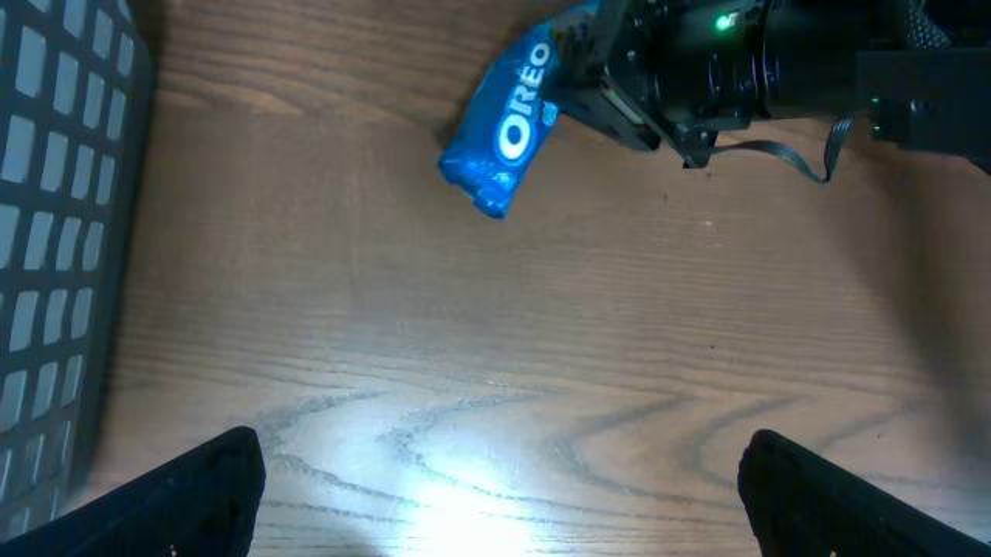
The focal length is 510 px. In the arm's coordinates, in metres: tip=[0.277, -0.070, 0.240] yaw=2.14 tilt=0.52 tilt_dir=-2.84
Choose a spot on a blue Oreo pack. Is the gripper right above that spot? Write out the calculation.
Blue Oreo pack: pixel (507, 124)
Spot straight below the gripper: (442, 342)
Error right in the image ≈ 0.035 m
Error up in the image ≈ 0.137 m
Image right, in the arm's axes = (cos(yaw), sin(yaw)) = (cos(2.14), sin(2.14)) = (-0.539, 0.842)
Image up, in the arm's axes = (-sin(yaw), cos(yaw)) = (-0.842, -0.539)
Move = error right × image right + error up × image up = 0.035 × (-0.539, 0.842) + 0.137 × (-0.842, -0.539) = (-0.134, -0.044) m
New position = tip + move = (0.277, -0.070) + (-0.134, -0.044) = (0.143, -0.114) m
Distance to move = √((-0.134)² + (-0.044)²) = 0.141 m
Lined up (within 0.02 m)? 0.141 ≥ 0.02, so no
